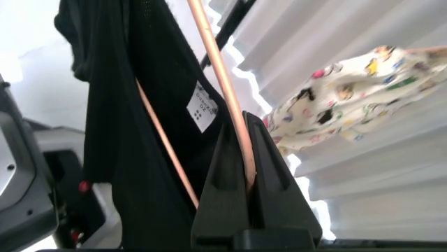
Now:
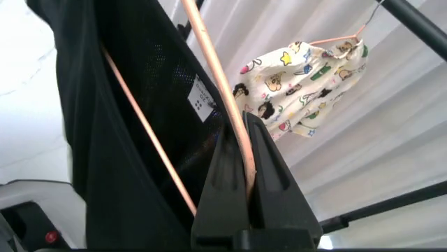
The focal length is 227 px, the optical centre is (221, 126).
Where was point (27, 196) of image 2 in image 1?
[68, 145]
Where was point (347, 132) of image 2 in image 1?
[395, 147]
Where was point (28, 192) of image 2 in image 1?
[69, 141]
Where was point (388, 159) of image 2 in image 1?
[439, 187]
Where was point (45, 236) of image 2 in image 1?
[79, 184]
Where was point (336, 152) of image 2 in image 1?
[376, 165]
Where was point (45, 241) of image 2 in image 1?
[78, 189]
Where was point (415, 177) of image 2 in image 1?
out of view
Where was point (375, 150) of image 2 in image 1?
[425, 173]
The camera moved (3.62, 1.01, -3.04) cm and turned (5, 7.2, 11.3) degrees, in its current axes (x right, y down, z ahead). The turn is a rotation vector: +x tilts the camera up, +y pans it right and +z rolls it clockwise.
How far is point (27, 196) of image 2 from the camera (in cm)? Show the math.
Same point in image 1: (68, 145)
Lens distortion: small
Without the rotation = (68, 145) rotated by (-5, -7.2, -11.3) degrees = (29, 204)
Shift in y = 204 − 196 = 8 px, too small to triangulate
Depth by eye ≈ 69.6 cm
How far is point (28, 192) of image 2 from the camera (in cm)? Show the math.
Same point in image 1: (69, 141)
Lens distortion: small
Without the rotation = (69, 141) rotated by (-5, -7.2, -11.3) degrees = (30, 200)
Shift in y = 200 − 192 = 8 px, too small to triangulate
Depth by eye ≈ 70.7 cm
